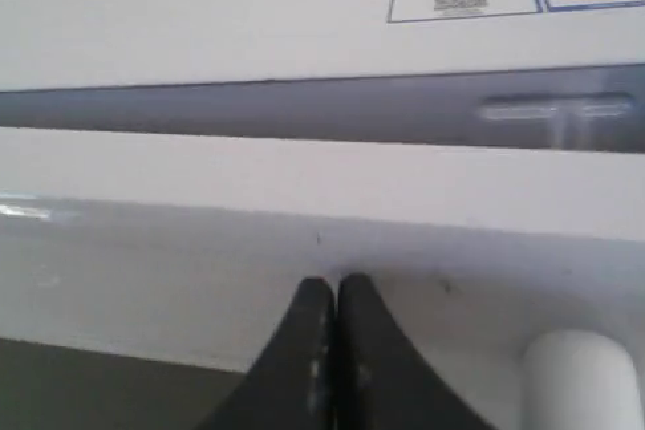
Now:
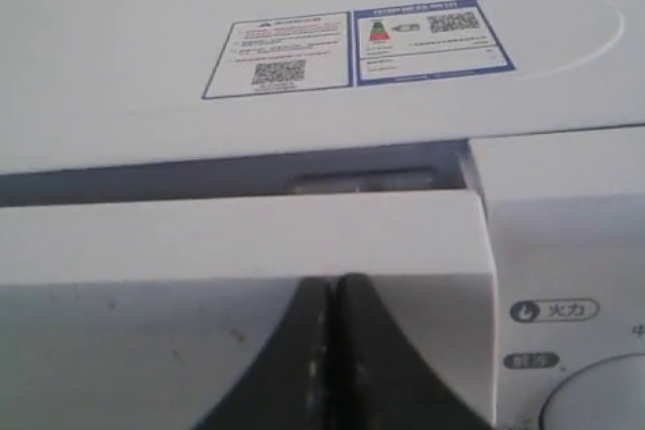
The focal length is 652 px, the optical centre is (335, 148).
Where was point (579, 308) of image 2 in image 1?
out of view
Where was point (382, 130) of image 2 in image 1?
[587, 51]
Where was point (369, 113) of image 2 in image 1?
[568, 36]
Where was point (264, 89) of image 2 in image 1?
[450, 14]
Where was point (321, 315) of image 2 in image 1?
on the gripper
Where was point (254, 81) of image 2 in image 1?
[436, 7]
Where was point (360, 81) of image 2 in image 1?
[550, 8]
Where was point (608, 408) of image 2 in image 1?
out of view
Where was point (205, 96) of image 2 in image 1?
[389, 20]
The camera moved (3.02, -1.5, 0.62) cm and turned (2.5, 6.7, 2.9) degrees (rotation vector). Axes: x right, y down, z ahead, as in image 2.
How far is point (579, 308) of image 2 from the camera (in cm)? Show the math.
Same point in image 1: out of view, so can't triangulate
Depth by eye ~ 14.7 cm
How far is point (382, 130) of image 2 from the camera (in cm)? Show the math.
Same point in image 1: (587, 51)
Lens distortion: small
With the camera's turn undone = (587, 51) rotated by (-2.5, -6.7, -2.9) degrees = (497, 73)
Shift in x = 497 - 382 = 115 px
Pixels from centre = 497 - 335 = 162 px
Depth = (focal length * move right - pixels from centre * move ahead) / shift = (652 * 3.02 - 162 * 0.62) / 115 = (1969.04 - 100.44) / 115 = 1868.6 / 115 = 16.2 cm
